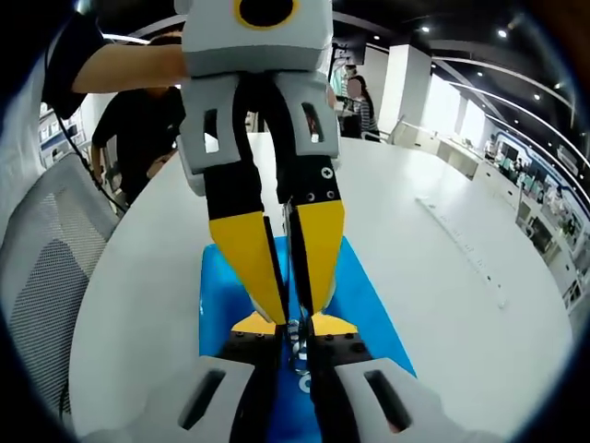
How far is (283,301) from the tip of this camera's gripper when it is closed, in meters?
0.06

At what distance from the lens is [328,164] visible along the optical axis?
0.273ft

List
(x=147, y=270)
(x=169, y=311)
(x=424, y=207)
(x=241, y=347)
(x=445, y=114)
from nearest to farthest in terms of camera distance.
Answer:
1. (x=241, y=347)
2. (x=169, y=311)
3. (x=147, y=270)
4. (x=424, y=207)
5. (x=445, y=114)

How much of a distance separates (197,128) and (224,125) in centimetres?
1.3

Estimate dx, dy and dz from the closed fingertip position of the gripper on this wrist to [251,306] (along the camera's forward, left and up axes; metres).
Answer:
(0.036, 0.045, -0.011)

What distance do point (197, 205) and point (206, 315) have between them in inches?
8.42

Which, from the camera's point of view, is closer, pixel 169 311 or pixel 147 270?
pixel 169 311

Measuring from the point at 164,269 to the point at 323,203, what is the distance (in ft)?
0.65

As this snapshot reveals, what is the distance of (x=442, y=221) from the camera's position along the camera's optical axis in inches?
12.23

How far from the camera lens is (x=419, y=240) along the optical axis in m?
0.26

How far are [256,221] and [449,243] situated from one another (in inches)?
13.28

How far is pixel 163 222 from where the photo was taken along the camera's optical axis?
0.775 ft

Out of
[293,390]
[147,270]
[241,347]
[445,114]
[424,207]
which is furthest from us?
[445,114]

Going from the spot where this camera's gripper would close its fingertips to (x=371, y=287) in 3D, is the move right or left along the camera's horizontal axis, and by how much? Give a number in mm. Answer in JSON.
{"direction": "right", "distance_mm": 50}

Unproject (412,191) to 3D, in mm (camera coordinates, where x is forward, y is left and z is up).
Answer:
(391, -269, 80)

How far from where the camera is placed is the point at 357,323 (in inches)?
5.50

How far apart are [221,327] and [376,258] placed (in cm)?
18.8

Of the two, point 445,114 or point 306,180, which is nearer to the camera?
point 306,180

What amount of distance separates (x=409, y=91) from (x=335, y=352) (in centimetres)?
455.2

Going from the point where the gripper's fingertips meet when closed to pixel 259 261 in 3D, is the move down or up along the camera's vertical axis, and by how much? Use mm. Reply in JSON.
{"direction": "up", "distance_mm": 48}

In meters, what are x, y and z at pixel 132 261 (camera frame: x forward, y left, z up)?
(0.175, 0.205, -0.045)

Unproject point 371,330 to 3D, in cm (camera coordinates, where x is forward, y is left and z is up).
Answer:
(12.1, -5.5, -7.7)

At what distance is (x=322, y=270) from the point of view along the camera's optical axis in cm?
7.8

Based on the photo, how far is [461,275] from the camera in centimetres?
20.5

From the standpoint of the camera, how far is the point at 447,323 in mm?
150

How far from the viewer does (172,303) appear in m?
0.15

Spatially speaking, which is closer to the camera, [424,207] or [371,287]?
[371,287]
